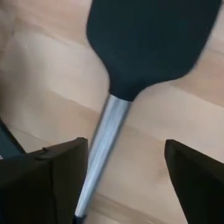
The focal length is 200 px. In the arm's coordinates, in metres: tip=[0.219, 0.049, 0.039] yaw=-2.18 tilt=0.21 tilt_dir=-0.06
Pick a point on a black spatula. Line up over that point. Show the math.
Black spatula: pixel (149, 37)
Spot straight below the gripper: (129, 125)
Offset right in the picture ≈ 0.011 m
Offset up in the picture ≈ 0.061 m
Picture right, in the arm's axes = (cos(yaw), sin(yaw)) = (cos(-2.18), sin(-2.18)) = (-0.572, -0.820)
Picture up, in the arm's axes = (-sin(yaw), cos(yaw)) = (0.820, -0.572)
Move = offset right × picture right + offset up × picture up = 0.011 × (-0.572, -0.820) + 0.061 × (0.820, -0.572) = (0.044, -0.044) m
New position = tip + move = (0.219, 0.049) + (0.044, -0.044) = (0.263, 0.005) m
Distance to move = √(0.044² + (-0.044)²) = 0.062 m
Lined up to begin with (within 0.02 m)? 0.062 ≥ 0.02, so no
